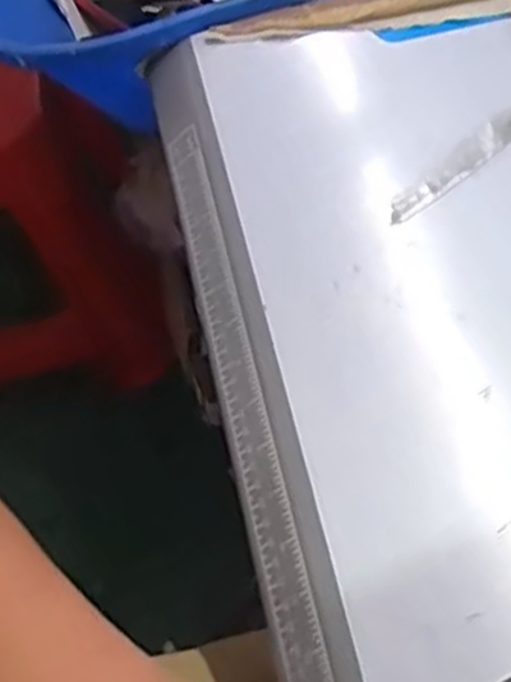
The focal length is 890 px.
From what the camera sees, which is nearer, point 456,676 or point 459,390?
point 456,676

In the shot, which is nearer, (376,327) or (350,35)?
(376,327)

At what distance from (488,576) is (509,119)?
0.277 m

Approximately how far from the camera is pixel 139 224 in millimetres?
1088

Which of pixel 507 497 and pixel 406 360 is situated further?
pixel 406 360

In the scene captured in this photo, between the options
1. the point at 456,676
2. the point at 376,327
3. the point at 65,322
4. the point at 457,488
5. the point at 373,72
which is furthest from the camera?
the point at 65,322

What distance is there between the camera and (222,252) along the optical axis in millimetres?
531

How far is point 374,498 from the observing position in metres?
0.445

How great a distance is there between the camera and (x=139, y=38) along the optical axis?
1.968 ft

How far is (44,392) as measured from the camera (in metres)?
1.289

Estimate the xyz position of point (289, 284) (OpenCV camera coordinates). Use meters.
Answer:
(0.019, -0.032, 0.503)

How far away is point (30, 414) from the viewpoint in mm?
1291

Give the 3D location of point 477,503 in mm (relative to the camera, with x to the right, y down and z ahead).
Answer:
(107, 78, 434)

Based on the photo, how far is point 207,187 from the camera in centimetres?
55.9

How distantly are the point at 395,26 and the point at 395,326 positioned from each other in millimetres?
235

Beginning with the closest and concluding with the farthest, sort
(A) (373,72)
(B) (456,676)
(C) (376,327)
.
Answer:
(B) (456,676)
(C) (376,327)
(A) (373,72)

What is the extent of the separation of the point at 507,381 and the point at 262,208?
0.579 feet

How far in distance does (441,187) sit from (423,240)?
3.8 cm

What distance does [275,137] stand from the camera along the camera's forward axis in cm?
55.6

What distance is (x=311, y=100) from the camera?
562 millimetres

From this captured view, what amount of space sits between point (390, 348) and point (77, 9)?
0.512 meters

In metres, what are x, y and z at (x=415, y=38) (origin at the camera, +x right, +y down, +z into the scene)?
(0.109, -0.206, 0.583)

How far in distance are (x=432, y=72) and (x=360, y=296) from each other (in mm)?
175
